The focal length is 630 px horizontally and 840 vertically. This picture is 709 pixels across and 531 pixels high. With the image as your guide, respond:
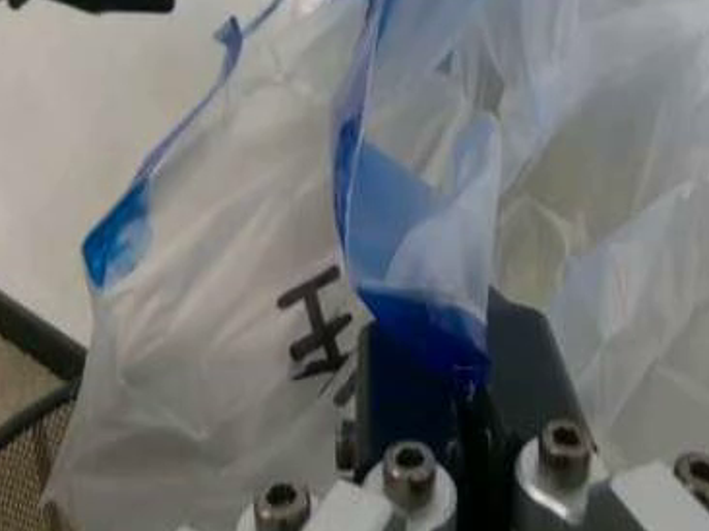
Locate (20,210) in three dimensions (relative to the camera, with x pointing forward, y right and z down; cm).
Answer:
(79.3, -41.5, -5.1)

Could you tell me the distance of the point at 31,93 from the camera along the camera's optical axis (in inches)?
28.43

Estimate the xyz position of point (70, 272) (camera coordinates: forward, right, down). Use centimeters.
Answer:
(76.3, -34.0, 0.6)

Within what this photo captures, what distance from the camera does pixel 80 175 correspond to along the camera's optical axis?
2.334ft

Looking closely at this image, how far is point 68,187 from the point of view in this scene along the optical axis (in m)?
0.73

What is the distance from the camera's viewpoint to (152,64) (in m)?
0.61

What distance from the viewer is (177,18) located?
57.9cm

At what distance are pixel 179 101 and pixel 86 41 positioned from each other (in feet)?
0.43

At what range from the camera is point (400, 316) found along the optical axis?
0.11 metres

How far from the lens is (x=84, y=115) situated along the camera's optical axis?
682mm

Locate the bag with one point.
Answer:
(436,210)

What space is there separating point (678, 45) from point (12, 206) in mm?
756

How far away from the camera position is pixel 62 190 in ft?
2.41
